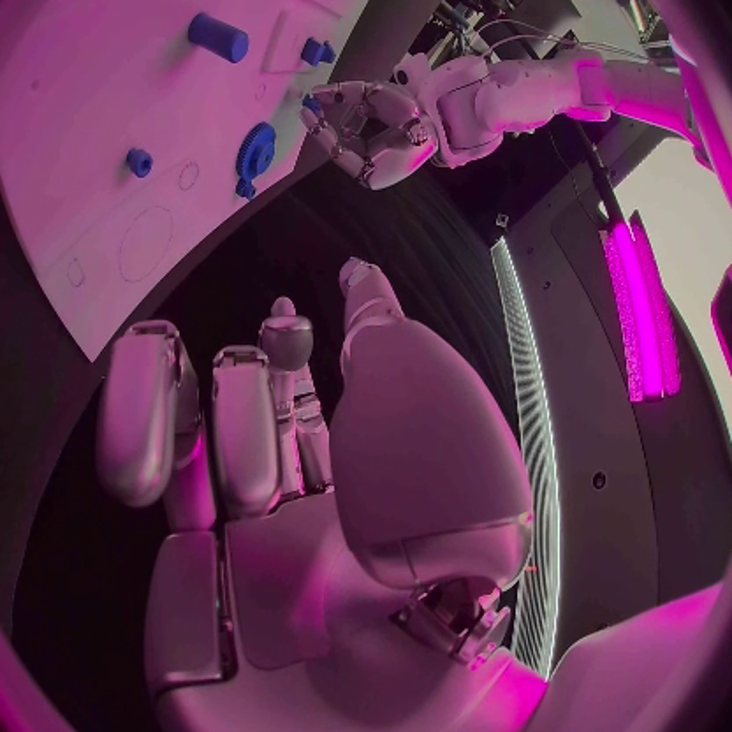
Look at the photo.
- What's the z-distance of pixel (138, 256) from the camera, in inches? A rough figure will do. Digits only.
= 5
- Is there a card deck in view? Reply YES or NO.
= NO.
